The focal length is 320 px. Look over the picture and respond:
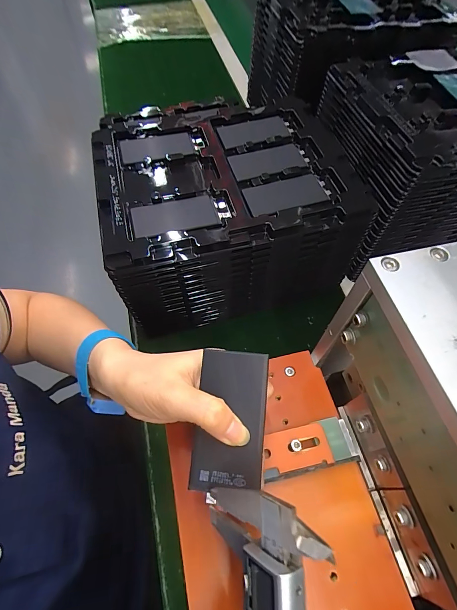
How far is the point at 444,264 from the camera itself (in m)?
0.17

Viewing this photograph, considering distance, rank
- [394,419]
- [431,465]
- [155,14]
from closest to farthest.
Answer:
1. [431,465]
2. [394,419]
3. [155,14]

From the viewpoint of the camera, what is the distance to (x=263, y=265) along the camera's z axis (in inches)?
13.49

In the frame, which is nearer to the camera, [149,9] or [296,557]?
[296,557]

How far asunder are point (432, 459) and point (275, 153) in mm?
338

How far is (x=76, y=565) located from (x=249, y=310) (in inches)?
11.39

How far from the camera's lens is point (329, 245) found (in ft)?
1.12

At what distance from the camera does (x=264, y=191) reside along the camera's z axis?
1.159ft

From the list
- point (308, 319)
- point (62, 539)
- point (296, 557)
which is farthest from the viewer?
point (308, 319)

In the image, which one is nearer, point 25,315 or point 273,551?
point 273,551

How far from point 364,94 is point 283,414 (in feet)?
1.19

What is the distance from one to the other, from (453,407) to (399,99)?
0.40 metres

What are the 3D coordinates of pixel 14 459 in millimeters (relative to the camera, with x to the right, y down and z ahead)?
(-141, 102, 211)

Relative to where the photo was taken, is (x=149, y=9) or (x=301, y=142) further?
(x=149, y=9)

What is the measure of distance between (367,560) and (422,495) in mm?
71

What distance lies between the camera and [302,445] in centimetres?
24.0

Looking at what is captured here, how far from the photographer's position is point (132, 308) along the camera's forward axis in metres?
0.36

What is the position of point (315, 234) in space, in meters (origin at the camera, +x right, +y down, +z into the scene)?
(0.087, -0.071, 0.320)

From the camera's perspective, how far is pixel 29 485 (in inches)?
8.52

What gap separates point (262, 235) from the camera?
316 millimetres

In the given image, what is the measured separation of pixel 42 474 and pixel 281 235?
27.3 cm

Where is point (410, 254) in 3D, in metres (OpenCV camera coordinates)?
(0.100, -0.028, 0.176)

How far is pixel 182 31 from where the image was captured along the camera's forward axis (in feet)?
2.97
